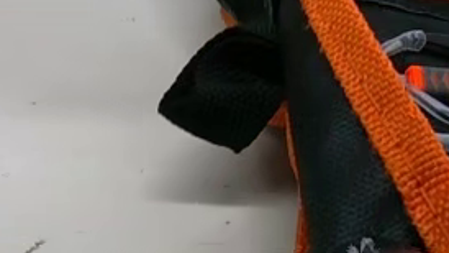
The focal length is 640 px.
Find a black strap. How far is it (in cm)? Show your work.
Position in the image: (218, 91)
Edges: (195, 137), (268, 38)
Size in the image = √((268 − 195)² + (137 − 38)²) = 123 px
Real size ≈ 2.8 cm
Depth = focal length × real size ÷ size in the image = 640 × 2.8 ÷ 123 = 14.6 cm
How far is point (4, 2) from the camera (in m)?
0.17
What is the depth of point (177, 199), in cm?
14.3
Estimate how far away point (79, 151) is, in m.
0.14
